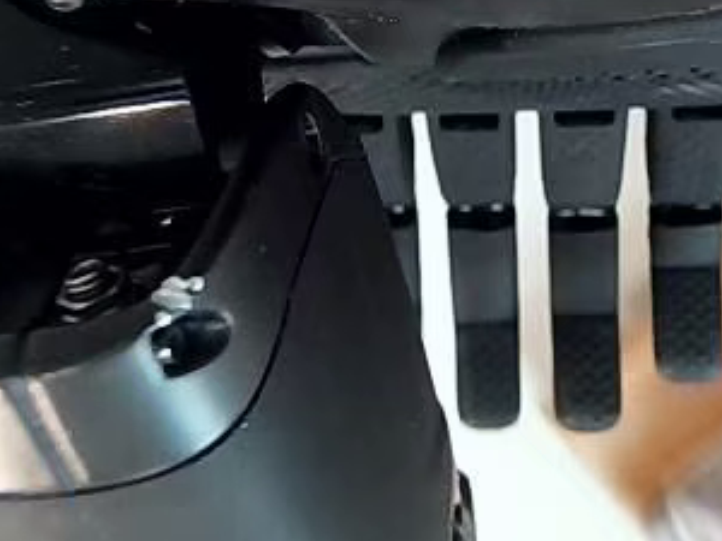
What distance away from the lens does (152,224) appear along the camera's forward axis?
64mm

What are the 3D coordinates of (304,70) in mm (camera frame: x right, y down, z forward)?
(-6, -23, 84)

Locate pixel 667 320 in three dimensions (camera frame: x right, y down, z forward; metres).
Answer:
(0.064, 0.011, 0.146)

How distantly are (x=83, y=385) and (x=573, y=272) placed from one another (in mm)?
125

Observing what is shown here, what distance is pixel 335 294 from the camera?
6.6cm

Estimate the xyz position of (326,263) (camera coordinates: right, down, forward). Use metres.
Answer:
(-0.003, -0.001, 0.065)

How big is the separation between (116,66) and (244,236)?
1.9 centimetres

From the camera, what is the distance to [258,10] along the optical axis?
7.3 cm

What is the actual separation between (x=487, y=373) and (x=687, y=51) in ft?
0.362

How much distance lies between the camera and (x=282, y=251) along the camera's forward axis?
0.199 feet

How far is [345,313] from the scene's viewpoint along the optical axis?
0.066 meters

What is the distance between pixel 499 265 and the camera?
6.08 inches

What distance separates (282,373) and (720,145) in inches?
3.84

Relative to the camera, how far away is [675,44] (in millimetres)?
66

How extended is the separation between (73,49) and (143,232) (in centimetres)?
1.6

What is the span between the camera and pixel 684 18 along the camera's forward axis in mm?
61

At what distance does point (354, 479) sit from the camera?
0.066 metres
